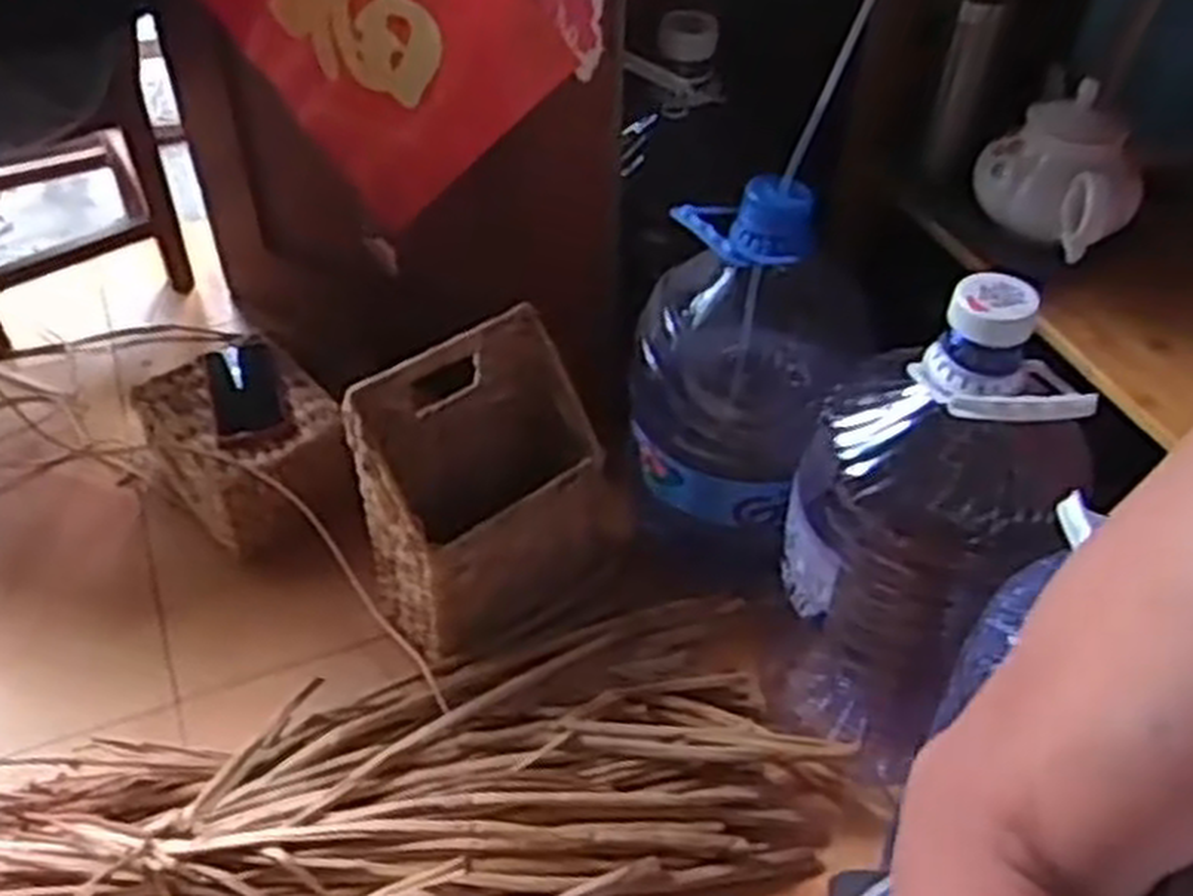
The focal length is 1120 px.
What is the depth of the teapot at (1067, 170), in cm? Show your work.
Edge pixels: (996, 223), (1126, 125)
Real span ~ 13.9 cm
Span in pixels = sqrt((1126 - 996)**2 + (223 - 125)**2) = 163 px
Distance from the camera = focal length * real span / span in pixels = 1120 * 13.9 / 163 = 95.5 cm
